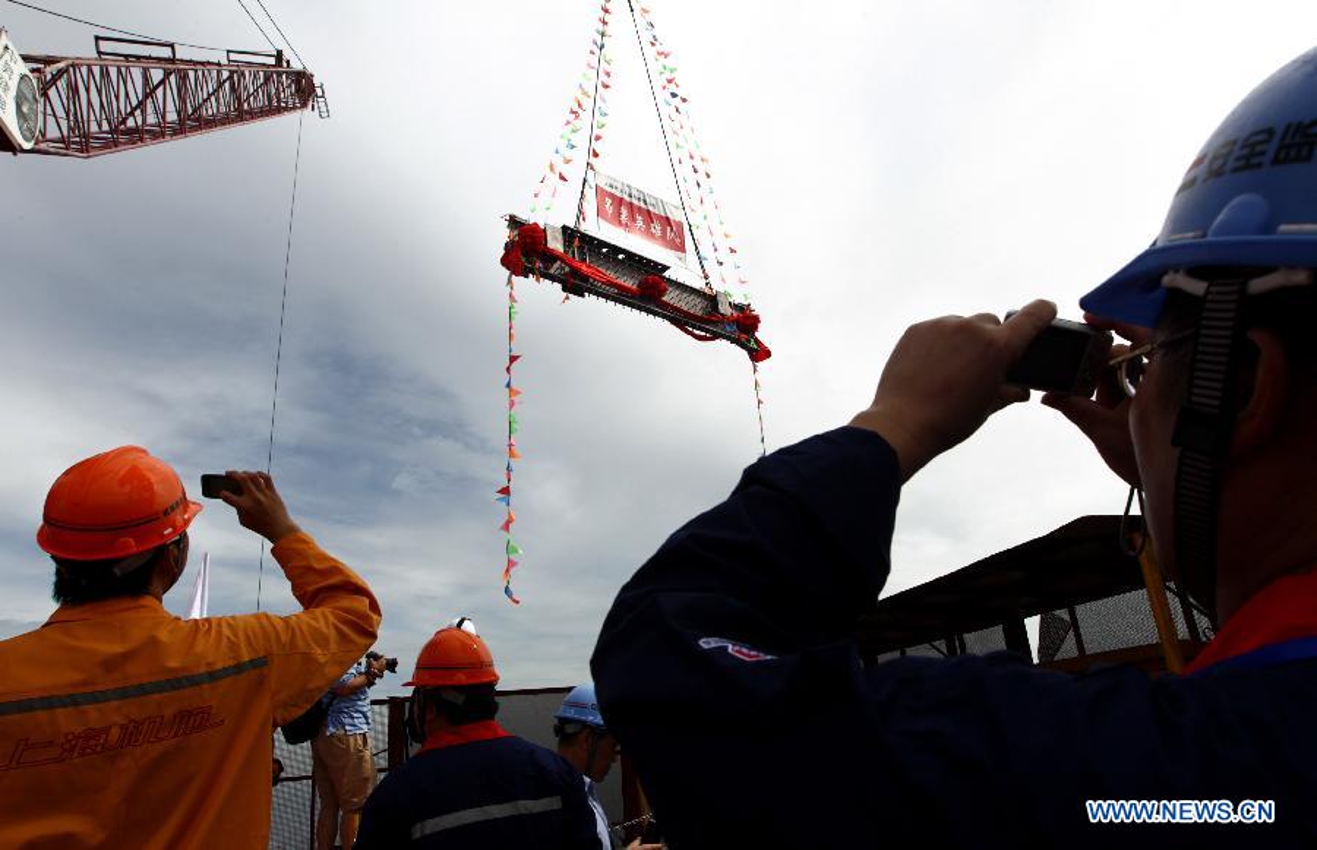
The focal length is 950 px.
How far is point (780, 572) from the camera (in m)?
0.754
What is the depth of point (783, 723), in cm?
64.7
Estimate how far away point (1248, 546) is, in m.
0.763
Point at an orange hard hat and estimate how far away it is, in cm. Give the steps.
Pixel: (114, 506)
Edge pixels: (37, 530), (185, 490)
Span in pixels = sqrt((185 - 37)^2 + (530 - 490)^2) = 153 px
Real span ≈ 26.0 cm
Depth = focal length * real span / span in pixels = 950 * 26.0 / 153 = 161.4 cm
